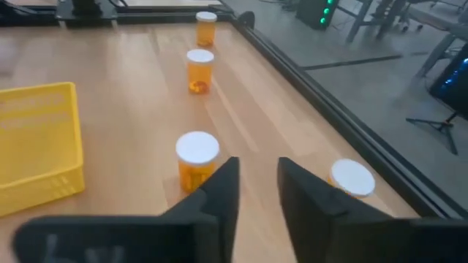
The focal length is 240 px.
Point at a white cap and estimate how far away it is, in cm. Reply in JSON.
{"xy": [197, 145], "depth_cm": 24.1}
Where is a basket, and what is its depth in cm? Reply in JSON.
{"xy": [41, 150], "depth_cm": 28.8}
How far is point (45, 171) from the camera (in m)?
0.269
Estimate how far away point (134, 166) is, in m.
0.293
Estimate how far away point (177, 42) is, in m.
0.547
